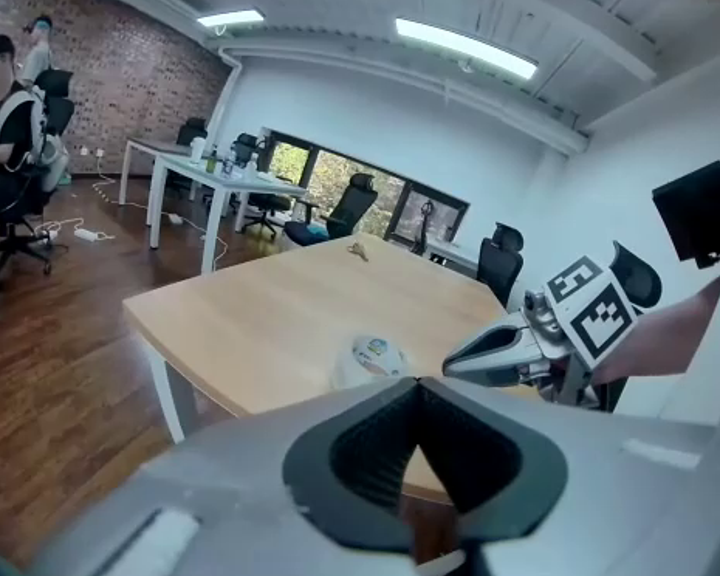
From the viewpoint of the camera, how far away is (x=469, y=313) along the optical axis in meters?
0.735

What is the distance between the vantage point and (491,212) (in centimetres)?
253.9

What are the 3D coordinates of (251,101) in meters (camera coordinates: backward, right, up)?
(-2.971, -1.868, 2.851)

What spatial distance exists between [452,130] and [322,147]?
1.805 meters

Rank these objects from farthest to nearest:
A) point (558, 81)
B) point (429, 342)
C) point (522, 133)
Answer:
1. point (522, 133)
2. point (558, 81)
3. point (429, 342)

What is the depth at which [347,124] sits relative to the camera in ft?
8.908

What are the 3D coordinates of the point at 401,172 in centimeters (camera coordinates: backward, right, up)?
(-274.3, 50.4, 148.6)

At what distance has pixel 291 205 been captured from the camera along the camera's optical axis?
286.5 centimetres

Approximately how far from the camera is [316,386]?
1.000 ft

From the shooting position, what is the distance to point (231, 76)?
282.0 cm

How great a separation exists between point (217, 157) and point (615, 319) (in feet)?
6.289

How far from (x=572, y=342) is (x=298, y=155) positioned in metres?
3.822

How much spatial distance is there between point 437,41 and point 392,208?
212.2cm

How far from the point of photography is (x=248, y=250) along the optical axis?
230.1 cm

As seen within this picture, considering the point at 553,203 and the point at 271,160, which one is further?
the point at 271,160

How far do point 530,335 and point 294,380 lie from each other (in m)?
0.283

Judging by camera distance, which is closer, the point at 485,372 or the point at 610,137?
the point at 485,372

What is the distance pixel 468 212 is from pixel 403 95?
177.5 cm

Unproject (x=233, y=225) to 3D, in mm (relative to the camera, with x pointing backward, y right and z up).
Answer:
(-2694, -1560, 715)

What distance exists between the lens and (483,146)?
7.439ft

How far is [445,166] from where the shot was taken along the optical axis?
8.307 feet

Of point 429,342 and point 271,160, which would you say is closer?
point 429,342

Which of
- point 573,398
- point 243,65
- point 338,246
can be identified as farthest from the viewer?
point 243,65
